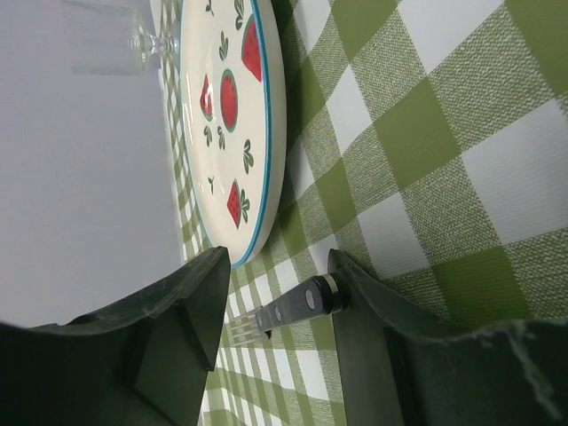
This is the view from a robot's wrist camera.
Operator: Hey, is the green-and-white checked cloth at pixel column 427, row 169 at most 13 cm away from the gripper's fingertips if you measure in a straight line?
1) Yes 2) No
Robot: 1) Yes
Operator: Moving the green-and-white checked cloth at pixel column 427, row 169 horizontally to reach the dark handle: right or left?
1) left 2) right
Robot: 1) left
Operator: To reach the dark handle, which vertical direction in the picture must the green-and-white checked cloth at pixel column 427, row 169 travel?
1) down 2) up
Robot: 1) down
